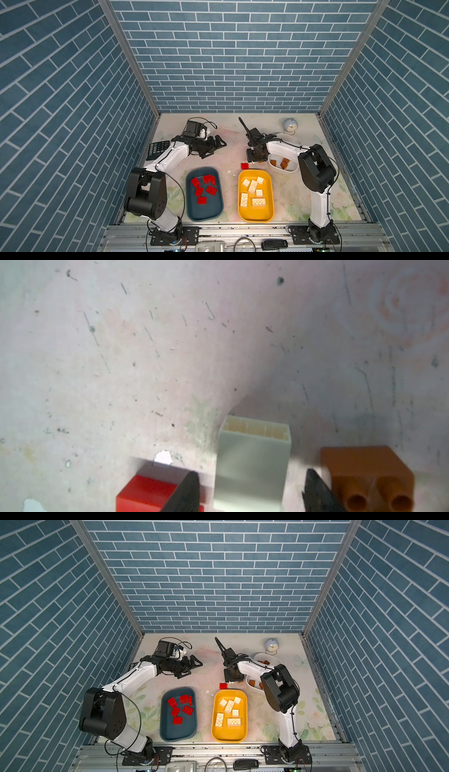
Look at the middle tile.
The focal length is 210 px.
**Relative to where the hand is now, is the red lego at column 145, row 504 left or right? Use a full sentence.**
For alignment with the red lego at column 145, row 504, the direction of travel is left.

**If the gripper were to line up with the brown lego at column 367, row 473, would it shift left or right? Use a full sentence.**
In this image, the brown lego at column 367, row 473 sits on the gripper's right.

**Work out how far the brown lego at column 367, row 473 is from the camera's viewpoint. A rough figure will do. Use a full sentence.**
Relative to the camera, the brown lego at column 367, row 473 sits at a depth of 0.09 m.

**If I want the jaws centered on the brown lego at column 367, row 473 vertically in the wrist view, how far up or down do I go? A rough figure will do. Use a full sentence.**
In the gripper's frame, the brown lego at column 367, row 473's up/down displacement from the approach line is 0.01 m up.

